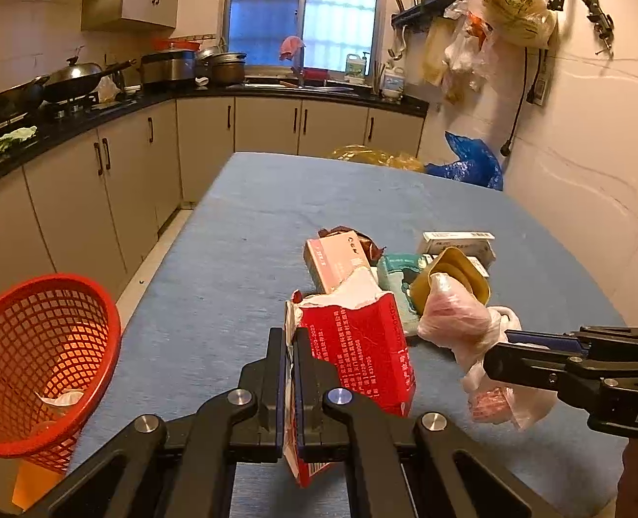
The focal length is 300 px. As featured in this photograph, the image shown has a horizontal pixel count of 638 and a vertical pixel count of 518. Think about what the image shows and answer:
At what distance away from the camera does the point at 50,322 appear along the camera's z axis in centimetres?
23.5

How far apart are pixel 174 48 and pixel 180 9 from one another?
587mm

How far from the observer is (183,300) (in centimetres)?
24.4

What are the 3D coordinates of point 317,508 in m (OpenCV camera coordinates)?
(0.003, 0.142, 0.128)

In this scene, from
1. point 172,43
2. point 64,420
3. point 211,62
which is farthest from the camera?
point 211,62

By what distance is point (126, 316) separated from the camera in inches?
41.38

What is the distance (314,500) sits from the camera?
132 mm

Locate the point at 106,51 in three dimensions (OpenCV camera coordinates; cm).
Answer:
(-127.0, -130.4, 117.8)

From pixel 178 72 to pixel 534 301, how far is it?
1805mm

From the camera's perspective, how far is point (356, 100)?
1.478 meters

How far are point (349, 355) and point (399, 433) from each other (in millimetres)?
61

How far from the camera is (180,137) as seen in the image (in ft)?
4.992

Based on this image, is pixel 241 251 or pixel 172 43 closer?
pixel 241 251

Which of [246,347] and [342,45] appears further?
[342,45]

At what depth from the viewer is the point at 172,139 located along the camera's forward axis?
57.29 inches

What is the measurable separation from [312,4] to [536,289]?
2312 millimetres

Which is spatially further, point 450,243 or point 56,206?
point 56,206

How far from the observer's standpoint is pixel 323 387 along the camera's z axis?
0.086 meters

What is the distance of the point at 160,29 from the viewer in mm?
1434

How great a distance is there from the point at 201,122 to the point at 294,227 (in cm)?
146.9

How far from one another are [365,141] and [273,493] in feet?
5.560

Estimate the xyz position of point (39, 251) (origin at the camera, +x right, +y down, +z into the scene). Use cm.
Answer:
(-79.7, -2.0, 58.8)

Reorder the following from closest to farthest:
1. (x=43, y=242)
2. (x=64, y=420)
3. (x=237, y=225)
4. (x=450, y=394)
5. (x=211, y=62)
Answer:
(x=64, y=420) < (x=450, y=394) < (x=237, y=225) < (x=43, y=242) < (x=211, y=62)
